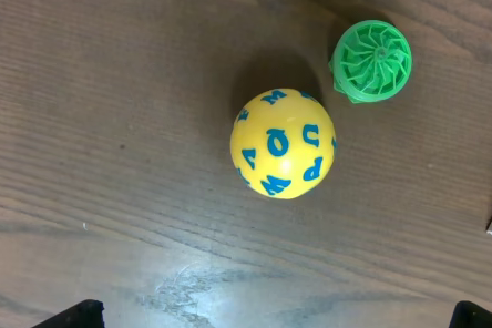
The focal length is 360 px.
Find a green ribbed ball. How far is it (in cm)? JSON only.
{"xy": [371, 61], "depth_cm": 22.6}
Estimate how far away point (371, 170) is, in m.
0.263
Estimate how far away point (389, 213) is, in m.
0.266
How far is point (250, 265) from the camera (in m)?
0.263
